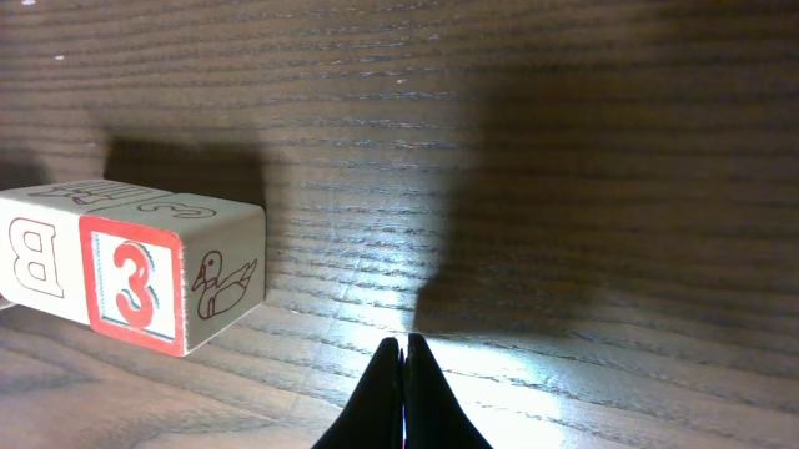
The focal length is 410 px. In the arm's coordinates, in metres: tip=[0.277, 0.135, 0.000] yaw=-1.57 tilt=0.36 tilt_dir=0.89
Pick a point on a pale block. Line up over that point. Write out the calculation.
Pale block: at (172, 247)
Going straight down, the gripper lands at: (408, 345)
Offset right in the picture ~ -0.043 m
Offset up in the picture ~ 0.031 m
Picture right, in the arm's axes = (cos(yaw), sin(yaw)) = (cos(-1.57), sin(-1.57)) = (0.001, -1.000)
Picture up, in the arm's axes = (-sin(yaw), cos(yaw)) = (1.000, 0.001)
Move = offset right * picture right + offset up * picture up = -0.043 * (0.001, -1.000) + 0.031 * (1.000, 0.001) = (0.031, 0.043) m
New position = tip + move = (0.277, 0.135) + (0.031, 0.043) = (0.308, 0.178) m
Distance to move = sqrt(0.031**2 + 0.043**2) = 0.053 m
Lined up before moving (within 0.02 m)? 0.053 >= 0.02, so no
